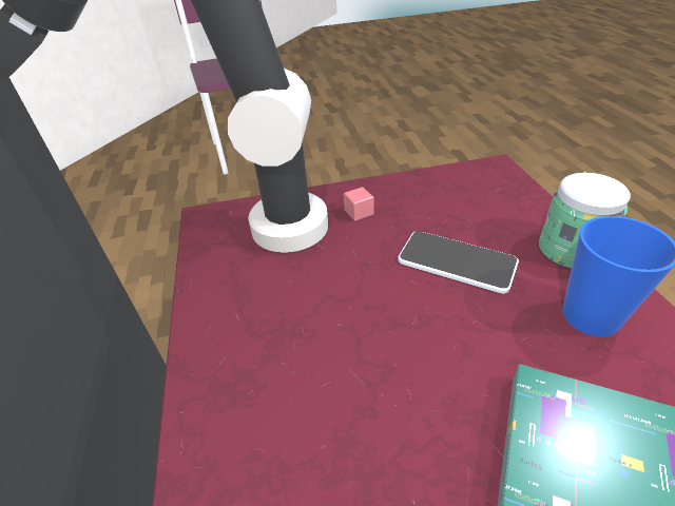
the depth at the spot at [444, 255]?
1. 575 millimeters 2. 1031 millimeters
1
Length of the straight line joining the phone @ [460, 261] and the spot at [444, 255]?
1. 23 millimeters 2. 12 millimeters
1
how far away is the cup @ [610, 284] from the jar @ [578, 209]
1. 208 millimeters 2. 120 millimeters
2
